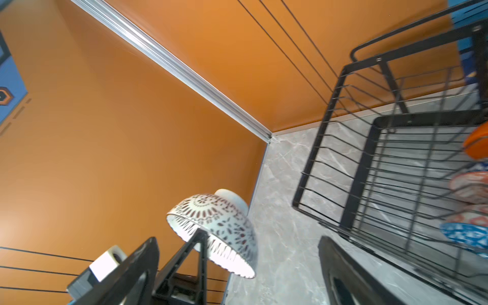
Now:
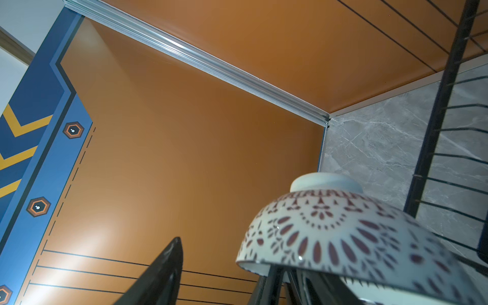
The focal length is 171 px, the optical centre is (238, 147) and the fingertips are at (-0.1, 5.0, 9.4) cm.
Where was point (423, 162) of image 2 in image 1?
[308, 165]
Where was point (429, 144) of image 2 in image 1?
[312, 155]
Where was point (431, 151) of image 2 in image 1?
[312, 158]
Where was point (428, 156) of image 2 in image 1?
[310, 162]
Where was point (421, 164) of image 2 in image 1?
[306, 167]
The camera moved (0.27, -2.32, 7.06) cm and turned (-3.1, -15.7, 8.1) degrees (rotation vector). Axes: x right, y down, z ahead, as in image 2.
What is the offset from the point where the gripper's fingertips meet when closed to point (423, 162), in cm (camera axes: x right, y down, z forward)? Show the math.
In image 1: (308, 165)
Lens distortion: small
With the camera's turn undone = (308, 165) rotated by (3.1, 15.7, -8.1) degrees = (373, 143)
Shift in x = 373 − 423 = -50 px
Pixels from centre = 373 − 238 = 135 px
Depth = (focal length × move right − pixels from centre × move ahead) / shift = (171 × 0.27 − 135 × 7.06) / (-50) = (46.17 − 953.1) / (-50) = -906.93 / (-50) = 18.1 cm
Right of the camera ≈ 19.6 cm
Down from the camera ≈ 1.4 cm
Offset = (right, down, depth) − fingertips = (19.6, 1.4, 18.1) − (-0.1, 5.0, 9.4) = (19.7, -3.6, 8.7) cm
Is that point where the fingertips would close? no
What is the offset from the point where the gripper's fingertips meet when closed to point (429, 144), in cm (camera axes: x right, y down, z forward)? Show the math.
In image 1: (312, 155)
Lens distortion: small
With the camera's turn undone = (312, 155) rotated by (3.1, 15.7, -8.1) degrees = (377, 130)
Shift in x = 377 − 429 = -52 px
Pixels from centre = 377 − 238 = 139 px
Depth = (focal length × move right − pixels from centre × move ahead) / shift = (171 × 0.27 − 139 × 7.06) / (-52) = (46.17 − 981.34) / (-52) = -935.17 / (-52) = 18.0 cm
Right of the camera = (x − centre x) × depth / focal length = (429 − 238) × 18.0 / 171 = 20.1 cm
Down from the camera = (y − centre y) × depth / focal length = (144 − 147) × 18.0 / 171 = -0.3 cm
Offset = (right, down, depth) − fingertips = (20.1, -0.3, 18.0) − (-0.1, 5.0, 9.4) = (20.2, -5.3, 8.6) cm
Is that point where the fingertips would close? no
